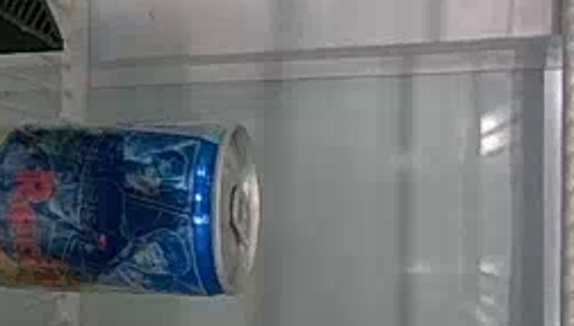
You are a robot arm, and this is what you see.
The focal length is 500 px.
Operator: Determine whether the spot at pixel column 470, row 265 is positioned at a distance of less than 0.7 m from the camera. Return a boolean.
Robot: True
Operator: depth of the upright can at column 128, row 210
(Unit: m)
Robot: 0.125
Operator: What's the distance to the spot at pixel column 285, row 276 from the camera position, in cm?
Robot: 28.7
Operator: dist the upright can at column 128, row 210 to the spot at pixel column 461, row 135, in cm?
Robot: 21.0
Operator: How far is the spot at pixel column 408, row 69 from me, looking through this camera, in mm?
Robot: 285
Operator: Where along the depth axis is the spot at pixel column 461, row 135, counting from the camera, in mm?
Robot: 283
